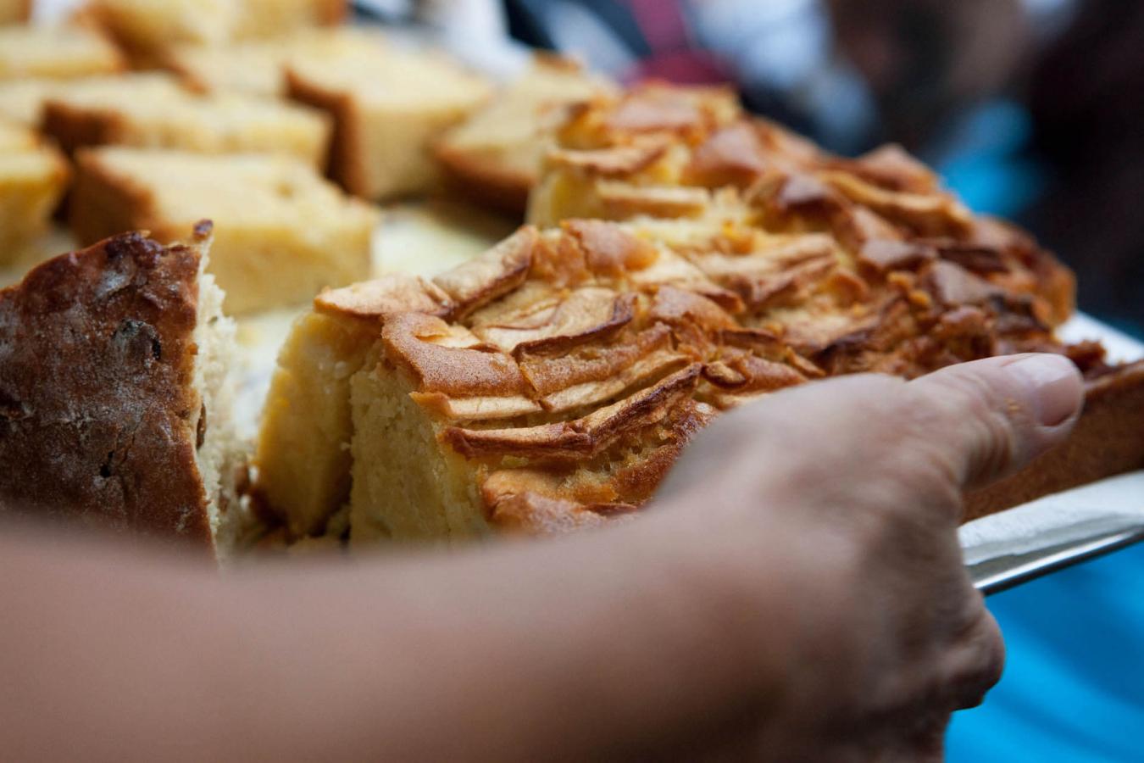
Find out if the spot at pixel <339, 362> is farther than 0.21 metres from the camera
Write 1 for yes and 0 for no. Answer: 1
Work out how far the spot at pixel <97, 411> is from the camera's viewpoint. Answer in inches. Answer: About 10.9 inches from the camera.
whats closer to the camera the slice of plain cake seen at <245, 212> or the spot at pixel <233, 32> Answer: Should be the slice of plain cake seen at <245, 212>.
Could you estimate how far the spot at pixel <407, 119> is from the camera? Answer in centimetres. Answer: About 52.8 centimetres.
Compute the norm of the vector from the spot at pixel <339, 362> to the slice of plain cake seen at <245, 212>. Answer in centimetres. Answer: Close to 14.8 centimetres.
